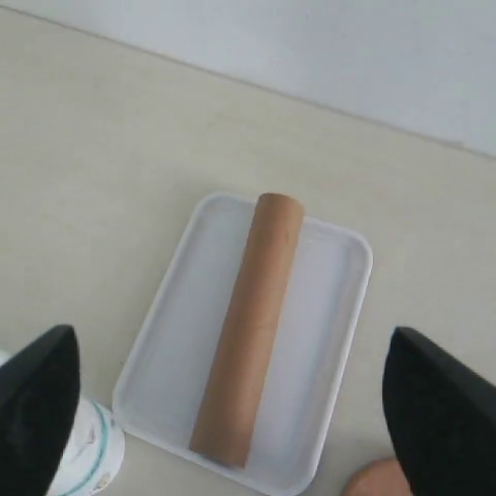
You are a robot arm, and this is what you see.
- finger-to-tray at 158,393 gap (centimeters): 39.8
- finger-to-paper towel roll at 91,460 gap (centimeters): 32.7
